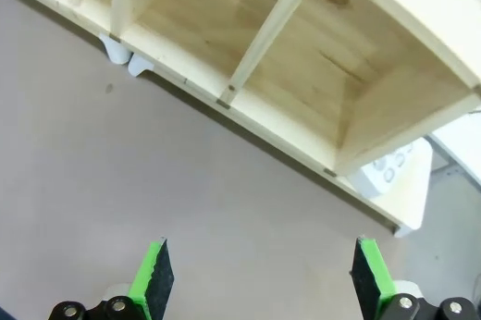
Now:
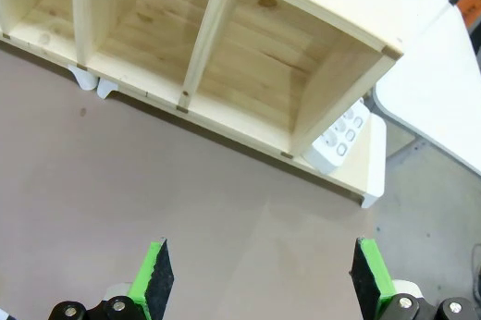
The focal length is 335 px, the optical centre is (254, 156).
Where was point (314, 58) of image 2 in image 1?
[375, 68]
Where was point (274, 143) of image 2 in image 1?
[318, 157]
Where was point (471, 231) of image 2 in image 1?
[478, 260]
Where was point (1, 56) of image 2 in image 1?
[25, 13]
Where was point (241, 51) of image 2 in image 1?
[296, 47]
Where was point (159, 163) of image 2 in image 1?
[188, 159]
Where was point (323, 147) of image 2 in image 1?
[371, 170]
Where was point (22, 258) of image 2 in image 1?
[20, 247]
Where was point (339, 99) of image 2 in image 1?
[407, 127]
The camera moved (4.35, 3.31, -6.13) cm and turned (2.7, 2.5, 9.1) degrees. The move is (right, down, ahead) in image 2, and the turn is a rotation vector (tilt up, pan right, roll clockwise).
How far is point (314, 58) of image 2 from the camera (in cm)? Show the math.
In image 1: (375, 68)
Lens distortion: too large to triangulate
Depth ≈ 59.3 cm
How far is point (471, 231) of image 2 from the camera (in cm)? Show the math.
In image 1: (478, 260)
Lens distortion: too large to triangulate
Depth ≈ 204.1 cm
